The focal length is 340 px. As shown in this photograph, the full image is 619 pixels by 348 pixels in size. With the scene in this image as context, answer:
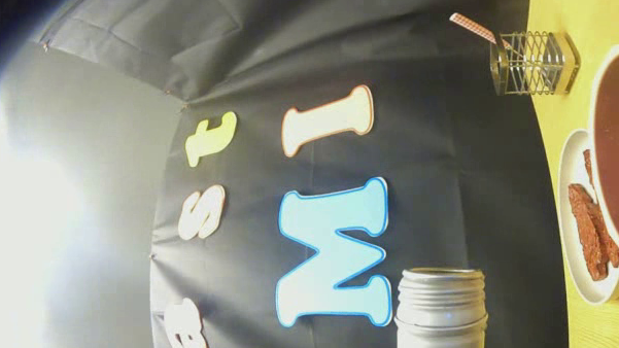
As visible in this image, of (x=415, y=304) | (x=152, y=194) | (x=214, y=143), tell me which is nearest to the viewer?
(x=415, y=304)

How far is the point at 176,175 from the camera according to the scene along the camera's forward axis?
1236mm

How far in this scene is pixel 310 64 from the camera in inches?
40.73

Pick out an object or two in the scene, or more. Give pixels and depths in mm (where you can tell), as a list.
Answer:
- snack plate (585, 278)
- cloth wall (430, 140): 689 mm

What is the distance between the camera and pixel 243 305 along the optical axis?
77.6 cm

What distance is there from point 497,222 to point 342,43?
29.48 inches

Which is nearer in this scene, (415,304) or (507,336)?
(415,304)

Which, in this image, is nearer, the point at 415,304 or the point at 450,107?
the point at 415,304

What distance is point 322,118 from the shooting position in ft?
2.952

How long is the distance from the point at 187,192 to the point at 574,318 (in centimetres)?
114.7

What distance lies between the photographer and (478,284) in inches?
3.26

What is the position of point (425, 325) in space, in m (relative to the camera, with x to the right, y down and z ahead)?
(0.031, 0.048, 0.080)

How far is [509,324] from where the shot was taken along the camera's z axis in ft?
1.422

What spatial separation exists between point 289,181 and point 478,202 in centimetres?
46.1

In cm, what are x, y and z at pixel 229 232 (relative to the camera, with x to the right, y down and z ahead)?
(-22.7, 16.6, 91.2)

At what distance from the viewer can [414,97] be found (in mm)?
772

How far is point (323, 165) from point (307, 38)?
0.492 m

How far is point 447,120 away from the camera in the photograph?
691 millimetres
